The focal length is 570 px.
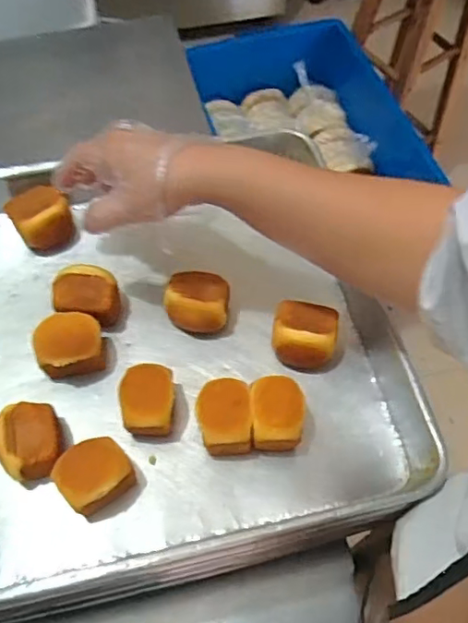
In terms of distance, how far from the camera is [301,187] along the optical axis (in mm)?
429

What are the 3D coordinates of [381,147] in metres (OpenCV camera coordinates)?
(0.330, -0.357, 1.352)

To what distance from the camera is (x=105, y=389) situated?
51.3 cm

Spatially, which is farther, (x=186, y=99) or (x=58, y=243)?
(x=186, y=99)

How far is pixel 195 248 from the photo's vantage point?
1.896ft

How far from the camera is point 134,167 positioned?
0.450m

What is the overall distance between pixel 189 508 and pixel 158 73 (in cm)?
74.9

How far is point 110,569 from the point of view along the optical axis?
0.376 m

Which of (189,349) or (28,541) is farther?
(189,349)

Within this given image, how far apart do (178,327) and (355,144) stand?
3.205 ft

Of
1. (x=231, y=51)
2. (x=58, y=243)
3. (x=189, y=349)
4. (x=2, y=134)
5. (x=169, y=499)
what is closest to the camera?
(x=169, y=499)

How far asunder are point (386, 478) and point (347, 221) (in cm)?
21.3

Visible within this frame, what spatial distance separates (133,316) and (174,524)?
21.0 cm

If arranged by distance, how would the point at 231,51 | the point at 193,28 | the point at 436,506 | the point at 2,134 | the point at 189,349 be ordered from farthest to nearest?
the point at 193,28
the point at 231,51
the point at 2,134
the point at 189,349
the point at 436,506

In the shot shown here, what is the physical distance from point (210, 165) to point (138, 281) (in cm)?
17.8

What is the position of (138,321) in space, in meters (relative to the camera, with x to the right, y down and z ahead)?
(-0.094, 0.013, 0.554)

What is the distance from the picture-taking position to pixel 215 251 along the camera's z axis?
58.1 cm

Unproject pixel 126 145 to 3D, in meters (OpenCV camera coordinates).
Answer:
(-0.085, -0.126, 0.466)

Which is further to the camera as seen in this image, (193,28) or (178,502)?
(193,28)

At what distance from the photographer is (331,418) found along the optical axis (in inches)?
19.63

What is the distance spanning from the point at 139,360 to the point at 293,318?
14.7 cm

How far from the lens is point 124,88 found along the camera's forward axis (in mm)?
935

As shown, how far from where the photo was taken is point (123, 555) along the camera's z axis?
0.424 m
